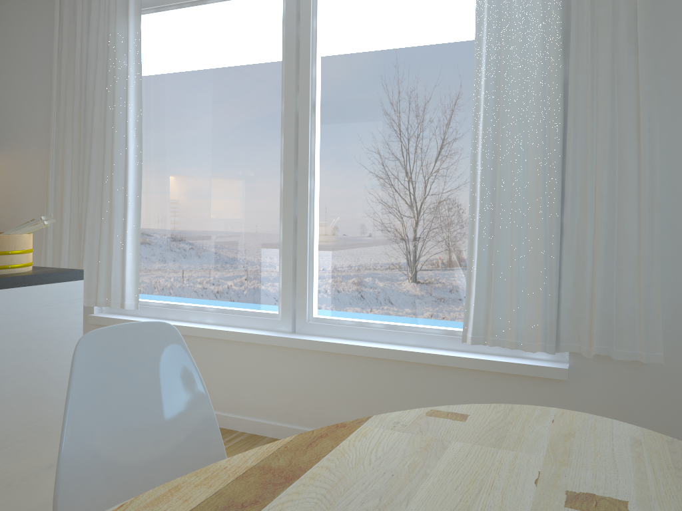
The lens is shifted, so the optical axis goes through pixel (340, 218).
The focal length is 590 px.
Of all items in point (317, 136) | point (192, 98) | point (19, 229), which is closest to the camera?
point (19, 229)

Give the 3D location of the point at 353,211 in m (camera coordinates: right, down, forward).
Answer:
(0.06, -0.04, 3.02)

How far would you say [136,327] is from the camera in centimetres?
145

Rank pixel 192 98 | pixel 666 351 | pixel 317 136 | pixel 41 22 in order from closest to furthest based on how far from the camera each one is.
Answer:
pixel 666 351
pixel 317 136
pixel 192 98
pixel 41 22

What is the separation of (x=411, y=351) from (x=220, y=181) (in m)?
1.45

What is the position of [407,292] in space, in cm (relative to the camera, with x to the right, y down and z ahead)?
(33, 36, 290)

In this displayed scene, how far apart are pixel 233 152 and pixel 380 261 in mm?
1058

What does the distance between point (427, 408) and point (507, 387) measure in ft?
4.56

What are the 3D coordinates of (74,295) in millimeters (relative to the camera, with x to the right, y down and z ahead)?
(-1003, 289, 2217)

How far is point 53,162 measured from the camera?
368 centimetres

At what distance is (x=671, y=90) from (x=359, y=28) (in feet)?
4.78

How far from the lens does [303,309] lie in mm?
3094

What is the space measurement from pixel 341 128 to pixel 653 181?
1.46 metres

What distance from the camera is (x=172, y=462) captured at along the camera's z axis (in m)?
1.44

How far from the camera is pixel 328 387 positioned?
297 centimetres

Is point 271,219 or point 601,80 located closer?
point 601,80

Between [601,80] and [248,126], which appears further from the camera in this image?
[248,126]

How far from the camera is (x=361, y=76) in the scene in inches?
118

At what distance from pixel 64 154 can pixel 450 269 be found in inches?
95.9

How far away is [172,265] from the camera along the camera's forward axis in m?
3.49

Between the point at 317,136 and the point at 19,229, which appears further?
the point at 317,136

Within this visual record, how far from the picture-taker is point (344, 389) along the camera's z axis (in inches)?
115

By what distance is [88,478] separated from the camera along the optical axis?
1.29 m
